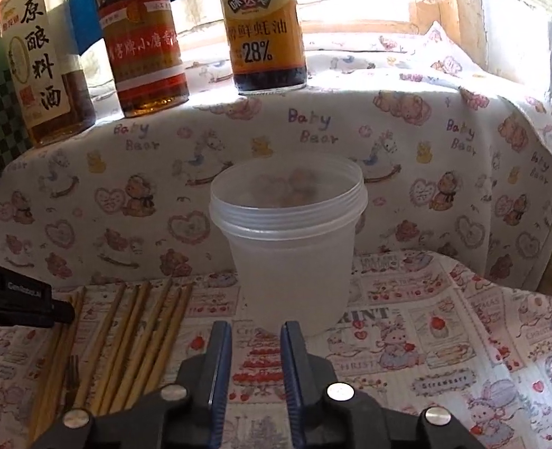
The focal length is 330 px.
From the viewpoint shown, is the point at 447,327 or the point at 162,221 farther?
the point at 162,221

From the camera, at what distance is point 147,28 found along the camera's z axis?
20.6 cm

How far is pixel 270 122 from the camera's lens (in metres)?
0.22

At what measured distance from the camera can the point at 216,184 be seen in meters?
0.20

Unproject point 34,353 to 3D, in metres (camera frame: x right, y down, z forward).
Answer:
(-0.211, 0.110, 0.208)

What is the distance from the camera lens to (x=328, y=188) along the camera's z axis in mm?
238

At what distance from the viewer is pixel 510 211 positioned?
0.892 feet

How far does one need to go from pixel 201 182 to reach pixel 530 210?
1.097ft

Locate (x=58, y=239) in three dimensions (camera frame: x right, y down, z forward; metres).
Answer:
(-0.208, 0.011, 0.261)

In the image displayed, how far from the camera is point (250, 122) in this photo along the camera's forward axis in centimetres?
22.2

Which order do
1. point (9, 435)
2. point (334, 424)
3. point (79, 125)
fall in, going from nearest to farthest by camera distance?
1. point (334, 424)
2. point (9, 435)
3. point (79, 125)

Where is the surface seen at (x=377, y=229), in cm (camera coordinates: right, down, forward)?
(9.0, 0.4, 27.7)

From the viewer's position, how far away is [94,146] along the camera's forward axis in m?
0.22

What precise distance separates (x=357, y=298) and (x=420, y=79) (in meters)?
0.20

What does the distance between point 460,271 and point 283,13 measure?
24.3 cm

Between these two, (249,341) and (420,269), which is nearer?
(249,341)

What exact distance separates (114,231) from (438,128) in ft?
0.94

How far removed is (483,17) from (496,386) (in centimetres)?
38.7

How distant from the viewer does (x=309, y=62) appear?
0.30 meters

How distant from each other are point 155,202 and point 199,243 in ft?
0.17

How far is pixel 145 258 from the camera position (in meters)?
0.28

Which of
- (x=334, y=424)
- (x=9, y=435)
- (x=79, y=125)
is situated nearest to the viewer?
(x=334, y=424)
